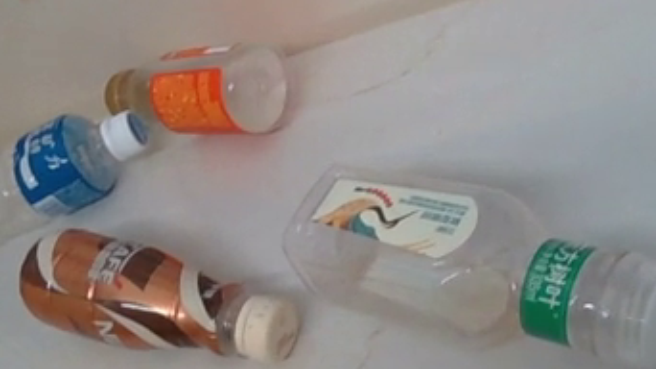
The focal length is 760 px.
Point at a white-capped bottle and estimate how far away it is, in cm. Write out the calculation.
Position in the image: (453, 256)
Endpoints: (466, 335), (505, 193)
Size in the image = sqrt((505 - 466)**2 + (335 - 193)**2) = 147 px
Real size ~ 6.2 cm
Distance from the camera = focal length * real size / size in the image = 760 * 6.2 / 147 = 32.1 cm
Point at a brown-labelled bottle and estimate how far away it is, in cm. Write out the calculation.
Position in the image: (112, 291)
Endpoints: (147, 348), (170, 255)
Size in the image = sqrt((170 - 147)**2 + (348 - 255)**2) = 96 px
Real size ~ 5.0 cm
Distance from the camera = focal length * real size / size in the image = 760 * 5.0 / 96 = 39.6 cm
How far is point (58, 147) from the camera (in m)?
0.52
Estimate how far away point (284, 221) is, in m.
0.44
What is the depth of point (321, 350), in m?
0.37
